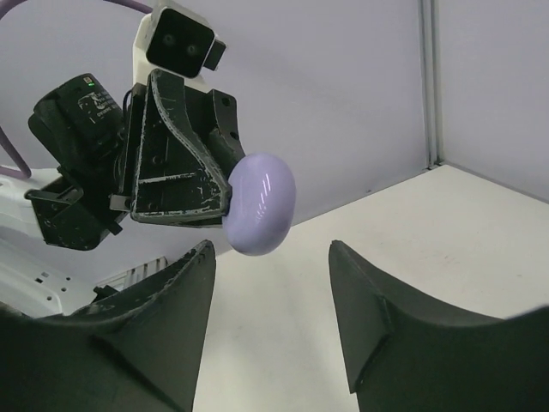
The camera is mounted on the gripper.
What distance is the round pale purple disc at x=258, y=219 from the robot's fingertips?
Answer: 17 mm
